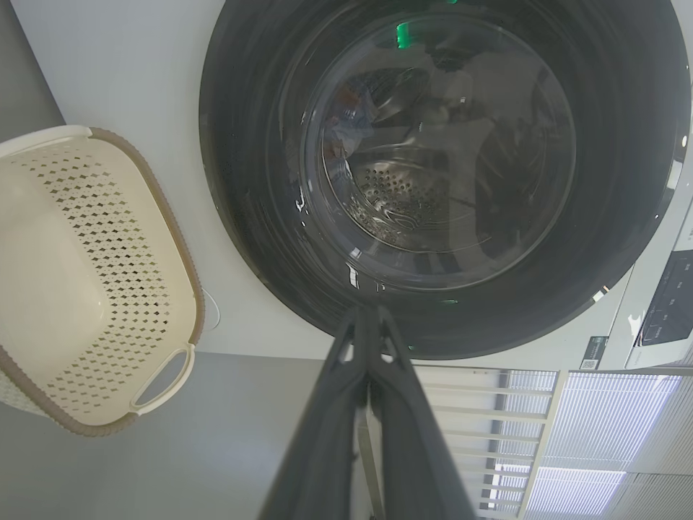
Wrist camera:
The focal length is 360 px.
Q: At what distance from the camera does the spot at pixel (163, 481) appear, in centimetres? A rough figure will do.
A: 60 centimetres.
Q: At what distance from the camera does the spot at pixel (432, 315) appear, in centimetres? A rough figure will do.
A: 44 centimetres.
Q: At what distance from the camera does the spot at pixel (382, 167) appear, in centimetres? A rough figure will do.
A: 41 centimetres.
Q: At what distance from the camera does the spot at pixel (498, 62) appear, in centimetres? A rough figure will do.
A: 32 centimetres.
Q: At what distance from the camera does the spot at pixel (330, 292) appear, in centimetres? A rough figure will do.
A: 44 centimetres.
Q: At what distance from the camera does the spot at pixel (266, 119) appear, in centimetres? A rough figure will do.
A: 37 centimetres.
